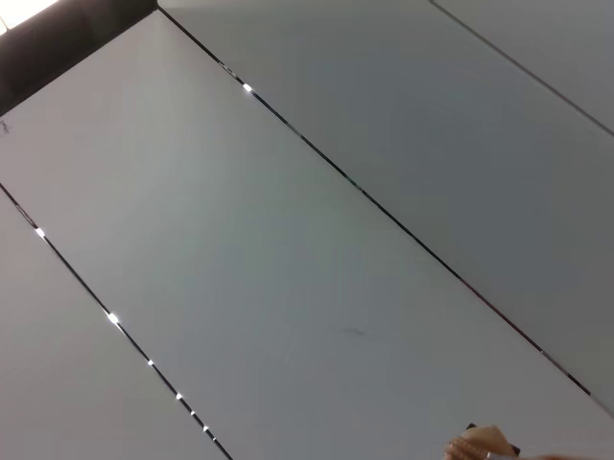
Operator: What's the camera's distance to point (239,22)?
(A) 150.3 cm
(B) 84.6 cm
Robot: (B)
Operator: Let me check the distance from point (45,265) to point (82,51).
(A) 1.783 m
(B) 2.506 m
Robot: (B)
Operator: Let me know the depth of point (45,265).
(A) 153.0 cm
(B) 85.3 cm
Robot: (B)
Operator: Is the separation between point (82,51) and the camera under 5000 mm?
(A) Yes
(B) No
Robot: (A)
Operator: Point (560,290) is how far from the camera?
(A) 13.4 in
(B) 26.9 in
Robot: (B)
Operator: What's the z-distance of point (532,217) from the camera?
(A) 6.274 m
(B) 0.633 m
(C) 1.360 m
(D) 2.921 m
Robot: (B)
